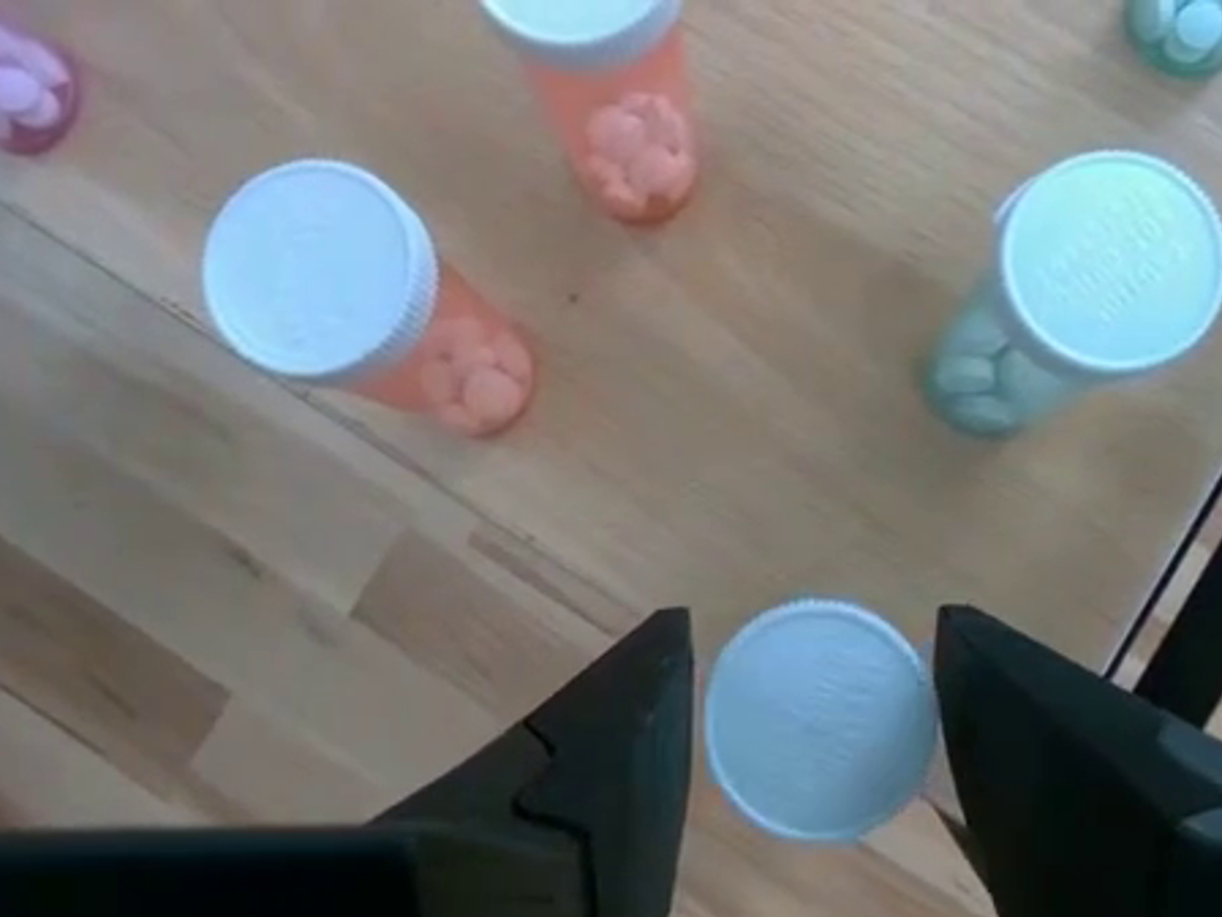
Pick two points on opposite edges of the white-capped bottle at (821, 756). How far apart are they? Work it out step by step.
True size ≈ 2.6 cm
Opposite edges: (821, 599), (821, 842)
Size in the image = 842 - 599 = 243 px
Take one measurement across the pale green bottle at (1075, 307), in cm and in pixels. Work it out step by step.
True size ≈ 2.5 cm
Opposite edges: (1020, 185), (1107, 379)
Size in the image = sqrt((1107 - 1020)^2 + (379 - 185)^2) = 213 px
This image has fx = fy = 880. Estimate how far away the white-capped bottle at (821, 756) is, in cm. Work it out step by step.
Distance from the camera = focal length * true size / size in the image = 880 * 2.6 / 243 = 9.4 cm
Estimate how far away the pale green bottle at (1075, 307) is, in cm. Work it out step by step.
Distance from the camera = focal length * true size / size in the image = 880 * 2.5 / 213 = 10.3 cm
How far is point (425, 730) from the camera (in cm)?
30.4
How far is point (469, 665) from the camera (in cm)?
30.6
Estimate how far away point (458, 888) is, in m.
0.04
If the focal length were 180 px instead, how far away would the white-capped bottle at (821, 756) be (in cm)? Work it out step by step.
Distance from the camera = focal length * true size / size in the image = 180 * 2.6 / 243 = 1.9 cm
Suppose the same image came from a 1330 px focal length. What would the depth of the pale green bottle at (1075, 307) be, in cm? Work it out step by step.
Distance from the camera = focal length * true size / size in the image = 1330 * 2.5 / 213 = 15.6 cm
